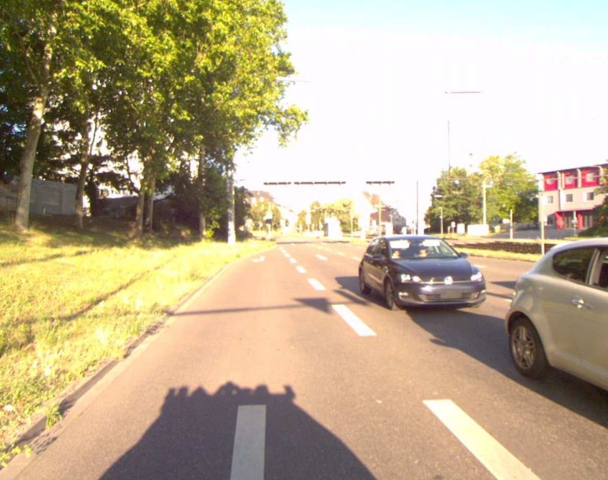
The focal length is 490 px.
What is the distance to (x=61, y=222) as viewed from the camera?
34.8 m

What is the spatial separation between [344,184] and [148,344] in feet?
118

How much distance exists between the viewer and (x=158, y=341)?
304 inches

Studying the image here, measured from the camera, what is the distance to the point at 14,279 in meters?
11.2

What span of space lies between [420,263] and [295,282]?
20.4 ft

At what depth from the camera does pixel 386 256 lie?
10.4m

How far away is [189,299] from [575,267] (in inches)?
364

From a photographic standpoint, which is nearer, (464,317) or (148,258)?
(464,317)

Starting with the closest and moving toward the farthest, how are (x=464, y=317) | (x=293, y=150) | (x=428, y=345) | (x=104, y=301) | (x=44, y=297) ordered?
(x=428, y=345), (x=464, y=317), (x=44, y=297), (x=104, y=301), (x=293, y=150)

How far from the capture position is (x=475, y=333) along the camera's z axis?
802 centimetres

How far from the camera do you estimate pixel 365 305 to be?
10932 millimetres

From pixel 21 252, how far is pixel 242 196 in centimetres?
4848

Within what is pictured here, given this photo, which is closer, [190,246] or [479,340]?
[479,340]

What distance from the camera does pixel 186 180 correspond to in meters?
49.7

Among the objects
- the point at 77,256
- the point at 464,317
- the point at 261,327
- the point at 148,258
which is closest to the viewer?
the point at 261,327

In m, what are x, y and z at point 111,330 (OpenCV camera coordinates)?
(-2.93, 1.36, 7.12)

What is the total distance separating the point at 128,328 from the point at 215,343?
164 centimetres

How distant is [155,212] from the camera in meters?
50.3

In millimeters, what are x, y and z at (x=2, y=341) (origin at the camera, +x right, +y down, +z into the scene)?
(-3942, 1313, 6026)

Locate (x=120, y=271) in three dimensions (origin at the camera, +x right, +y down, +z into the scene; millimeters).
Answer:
(-6211, 1034, 15839)

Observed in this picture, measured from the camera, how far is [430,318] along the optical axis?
9321 millimetres

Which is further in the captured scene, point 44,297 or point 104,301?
point 104,301

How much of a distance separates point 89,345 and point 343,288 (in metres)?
8.43
